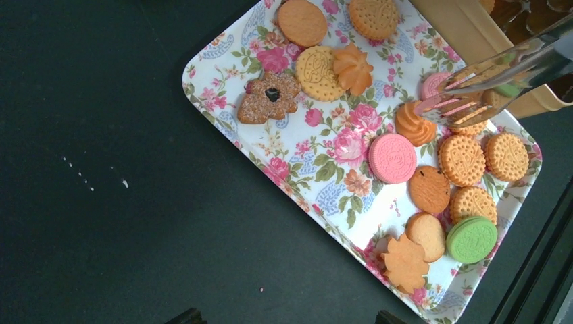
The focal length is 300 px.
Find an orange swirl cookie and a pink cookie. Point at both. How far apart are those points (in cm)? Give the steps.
Orange swirl cookie: at (414, 127), depth ≈ 25.9 cm
Pink cookie: at (392, 161), depth ≈ 25.1 cm
Gap across the image ≈ 3.7 cm
Depth gap = 25.9 − 25.1 = 0.8 cm
Straight-line distance = √(gap across the image² + depth gap²) = √(3.7² + 0.8²) = 3.8 cm
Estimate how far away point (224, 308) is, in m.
0.21
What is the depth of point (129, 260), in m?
0.20
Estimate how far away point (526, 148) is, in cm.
29.5
